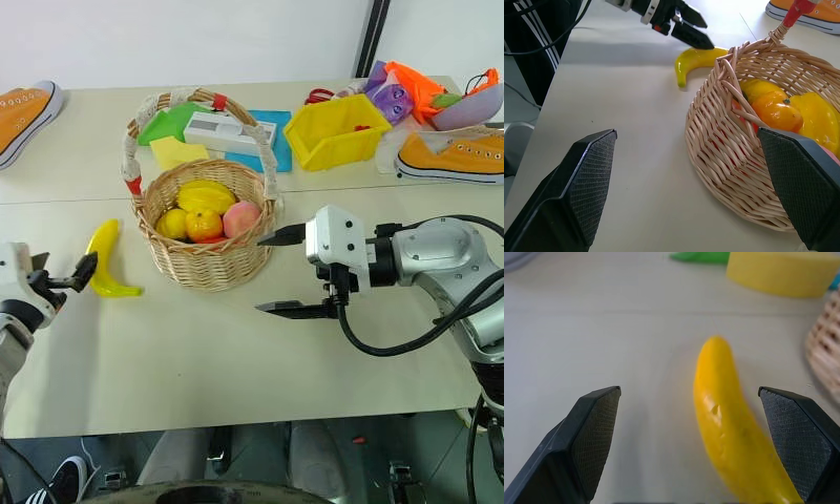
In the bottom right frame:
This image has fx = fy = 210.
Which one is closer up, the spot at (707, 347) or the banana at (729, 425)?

the banana at (729, 425)

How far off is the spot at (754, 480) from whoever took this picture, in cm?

10.0 cm

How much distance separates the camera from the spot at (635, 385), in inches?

6.5 in

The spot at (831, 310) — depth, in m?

0.156 m

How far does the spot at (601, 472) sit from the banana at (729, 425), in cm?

7.0 cm

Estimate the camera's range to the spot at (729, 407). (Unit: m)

0.124 m

